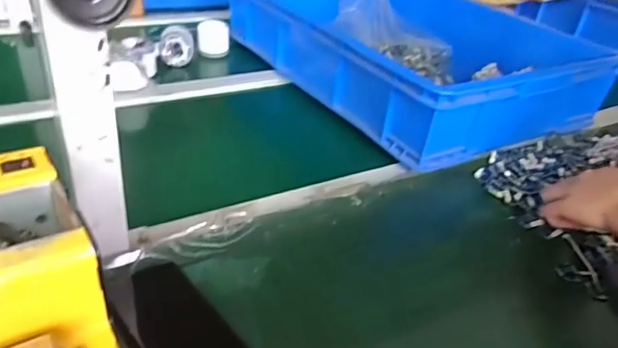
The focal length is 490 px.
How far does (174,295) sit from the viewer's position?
456 millimetres

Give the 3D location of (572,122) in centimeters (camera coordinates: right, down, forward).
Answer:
(41.6, -7.9, 81.1)

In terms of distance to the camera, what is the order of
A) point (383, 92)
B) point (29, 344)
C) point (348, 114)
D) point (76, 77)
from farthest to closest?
point (348, 114), point (383, 92), point (76, 77), point (29, 344)

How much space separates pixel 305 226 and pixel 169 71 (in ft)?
1.611

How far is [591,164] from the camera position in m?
0.723

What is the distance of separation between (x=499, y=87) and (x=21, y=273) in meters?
0.575

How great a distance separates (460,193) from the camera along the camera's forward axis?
642 mm

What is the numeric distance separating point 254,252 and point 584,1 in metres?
1.112

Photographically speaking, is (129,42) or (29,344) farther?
(129,42)

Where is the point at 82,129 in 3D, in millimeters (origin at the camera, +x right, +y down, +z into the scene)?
(-178, -34, 383)

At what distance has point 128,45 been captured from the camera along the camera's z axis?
0.826 metres

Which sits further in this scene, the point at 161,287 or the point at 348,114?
the point at 348,114

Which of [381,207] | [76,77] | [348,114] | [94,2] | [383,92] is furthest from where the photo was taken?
[348,114]

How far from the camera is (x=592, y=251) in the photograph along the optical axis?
564 millimetres

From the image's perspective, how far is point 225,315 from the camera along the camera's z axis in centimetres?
41.9

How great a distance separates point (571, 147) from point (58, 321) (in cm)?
75.9

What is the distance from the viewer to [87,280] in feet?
0.921

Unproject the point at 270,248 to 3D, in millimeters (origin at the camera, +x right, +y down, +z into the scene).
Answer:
(-40, 78, 504)

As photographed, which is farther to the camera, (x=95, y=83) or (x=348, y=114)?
(x=348, y=114)

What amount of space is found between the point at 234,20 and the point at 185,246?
2.079ft

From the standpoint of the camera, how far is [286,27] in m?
0.854

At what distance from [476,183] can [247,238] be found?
33.4cm

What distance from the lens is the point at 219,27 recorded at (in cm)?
94.6
